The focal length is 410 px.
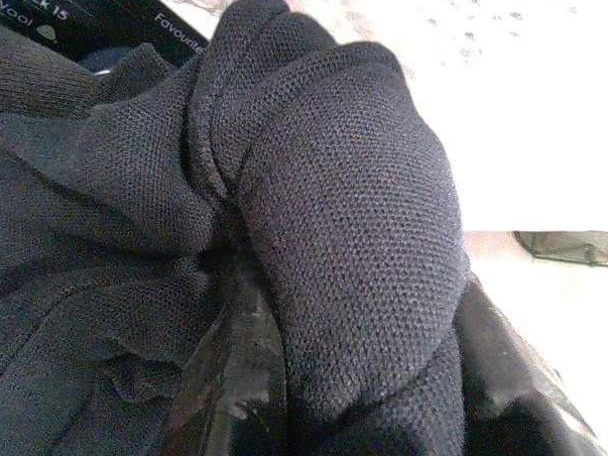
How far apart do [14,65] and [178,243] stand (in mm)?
73

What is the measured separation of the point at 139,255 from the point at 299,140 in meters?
0.058

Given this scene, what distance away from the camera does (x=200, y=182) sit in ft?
0.278

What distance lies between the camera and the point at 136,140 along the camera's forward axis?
8.2 centimetres

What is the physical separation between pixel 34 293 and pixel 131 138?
0.054 m

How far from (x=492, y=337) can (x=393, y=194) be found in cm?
2.6

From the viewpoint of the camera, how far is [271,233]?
0.215ft

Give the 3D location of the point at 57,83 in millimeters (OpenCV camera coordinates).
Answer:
(-68, -40, 113)

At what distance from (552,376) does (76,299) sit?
0.100 metres

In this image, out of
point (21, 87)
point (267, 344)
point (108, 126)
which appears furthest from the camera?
point (21, 87)

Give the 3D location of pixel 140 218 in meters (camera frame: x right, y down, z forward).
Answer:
(-0.035, -0.002, 0.089)

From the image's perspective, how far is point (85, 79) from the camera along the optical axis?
11.4 centimetres

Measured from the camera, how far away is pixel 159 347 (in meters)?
0.097

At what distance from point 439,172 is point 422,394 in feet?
0.110

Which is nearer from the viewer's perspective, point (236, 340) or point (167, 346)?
point (236, 340)

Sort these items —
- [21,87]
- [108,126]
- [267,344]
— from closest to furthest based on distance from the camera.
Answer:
[267,344], [108,126], [21,87]

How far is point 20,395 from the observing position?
4.05 inches

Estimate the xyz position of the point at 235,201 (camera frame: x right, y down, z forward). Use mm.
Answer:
(-14, -5, 81)

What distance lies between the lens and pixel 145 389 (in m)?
0.110

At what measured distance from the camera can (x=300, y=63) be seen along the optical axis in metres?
0.073

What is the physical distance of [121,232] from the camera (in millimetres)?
98

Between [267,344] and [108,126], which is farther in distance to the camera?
[108,126]

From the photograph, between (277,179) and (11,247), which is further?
(11,247)
